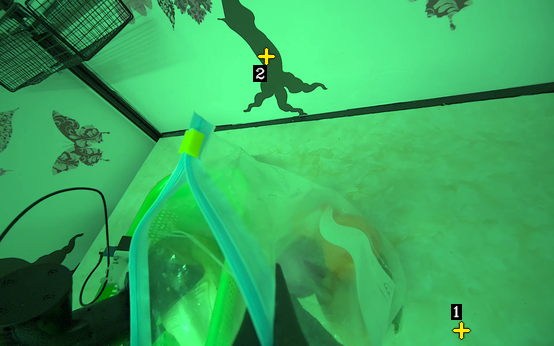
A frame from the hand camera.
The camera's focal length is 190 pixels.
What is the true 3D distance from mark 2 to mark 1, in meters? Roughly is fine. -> Around 0.53 m
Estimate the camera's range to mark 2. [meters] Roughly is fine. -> Around 0.46 m
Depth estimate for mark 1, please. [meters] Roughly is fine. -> Around 0.23 m
